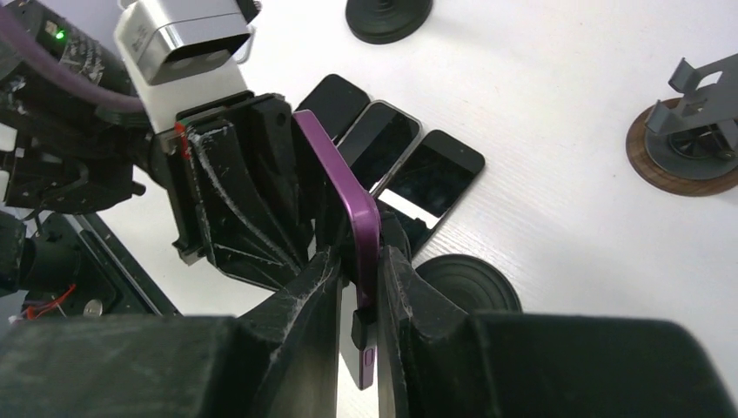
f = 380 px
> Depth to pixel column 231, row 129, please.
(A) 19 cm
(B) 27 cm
(A)
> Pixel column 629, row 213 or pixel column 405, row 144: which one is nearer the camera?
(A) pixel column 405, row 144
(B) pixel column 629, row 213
(B)
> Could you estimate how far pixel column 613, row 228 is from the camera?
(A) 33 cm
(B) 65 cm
(A)
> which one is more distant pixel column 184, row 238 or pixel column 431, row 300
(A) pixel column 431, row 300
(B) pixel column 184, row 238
(B)
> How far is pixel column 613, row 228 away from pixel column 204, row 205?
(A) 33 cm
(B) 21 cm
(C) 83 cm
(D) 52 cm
(A)
